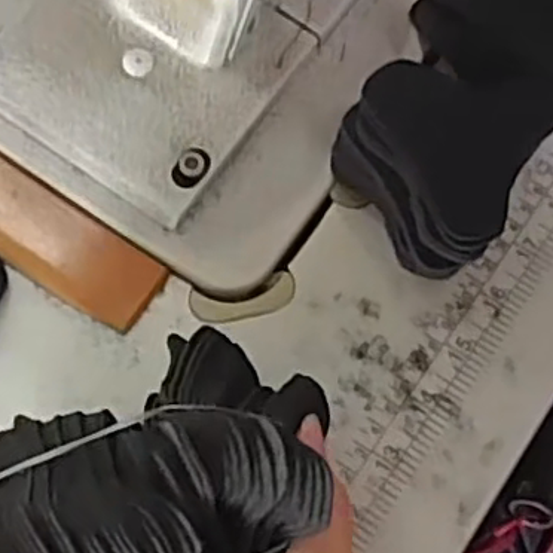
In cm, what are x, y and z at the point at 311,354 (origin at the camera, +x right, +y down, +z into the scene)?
(1.3, 3.0, 33.2)

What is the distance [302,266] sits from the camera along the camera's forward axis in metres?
0.345

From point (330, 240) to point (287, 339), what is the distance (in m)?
0.046

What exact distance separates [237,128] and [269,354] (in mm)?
91

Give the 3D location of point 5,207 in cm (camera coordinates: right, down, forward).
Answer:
(-10.6, -2.6, 35.1)

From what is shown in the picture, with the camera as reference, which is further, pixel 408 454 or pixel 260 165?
pixel 260 165

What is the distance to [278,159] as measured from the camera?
357mm

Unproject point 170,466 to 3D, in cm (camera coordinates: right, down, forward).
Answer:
(-3.0, 5.4, 24.6)

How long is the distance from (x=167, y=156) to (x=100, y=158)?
2.6 centimetres

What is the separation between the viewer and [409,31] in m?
0.382

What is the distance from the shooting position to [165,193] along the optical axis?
0.342 meters

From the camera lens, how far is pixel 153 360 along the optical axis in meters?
0.334

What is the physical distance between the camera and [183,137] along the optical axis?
1.143 ft

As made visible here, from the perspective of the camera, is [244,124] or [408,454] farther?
[244,124]

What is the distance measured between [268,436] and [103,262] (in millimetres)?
130

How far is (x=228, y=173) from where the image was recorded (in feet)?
1.158

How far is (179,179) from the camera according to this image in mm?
343

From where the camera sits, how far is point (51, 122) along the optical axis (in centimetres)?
35.0

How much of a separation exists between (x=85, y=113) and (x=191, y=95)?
4.2 centimetres

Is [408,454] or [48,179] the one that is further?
[48,179]

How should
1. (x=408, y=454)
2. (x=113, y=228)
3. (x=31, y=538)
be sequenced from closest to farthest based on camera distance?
(x=31, y=538) < (x=408, y=454) < (x=113, y=228)

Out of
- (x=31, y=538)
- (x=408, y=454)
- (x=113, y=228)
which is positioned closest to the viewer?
(x=31, y=538)

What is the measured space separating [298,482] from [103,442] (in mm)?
64
